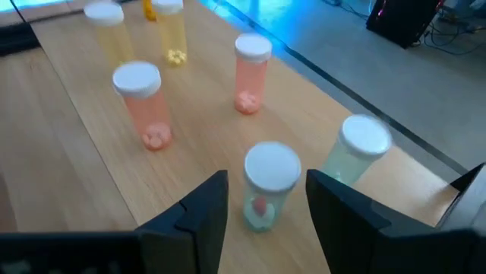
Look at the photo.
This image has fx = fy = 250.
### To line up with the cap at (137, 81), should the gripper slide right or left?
left

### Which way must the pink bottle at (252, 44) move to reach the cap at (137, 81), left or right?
left

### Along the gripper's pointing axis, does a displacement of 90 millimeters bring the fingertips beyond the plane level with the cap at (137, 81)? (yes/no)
Yes.

